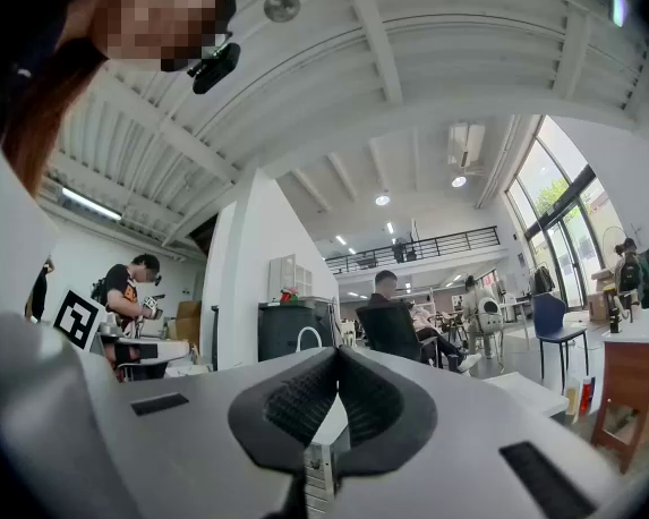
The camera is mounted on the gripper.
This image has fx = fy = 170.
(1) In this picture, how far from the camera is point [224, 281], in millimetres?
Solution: approximately 1342 millimetres
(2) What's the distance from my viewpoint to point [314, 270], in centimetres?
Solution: approximately 414.0 centimetres
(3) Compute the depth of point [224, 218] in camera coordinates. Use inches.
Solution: approximately 89.2 inches
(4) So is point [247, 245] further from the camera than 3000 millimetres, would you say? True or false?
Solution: false
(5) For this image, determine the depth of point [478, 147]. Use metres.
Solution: approximately 3.736 metres
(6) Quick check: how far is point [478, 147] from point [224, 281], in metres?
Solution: approximately 7.335 metres
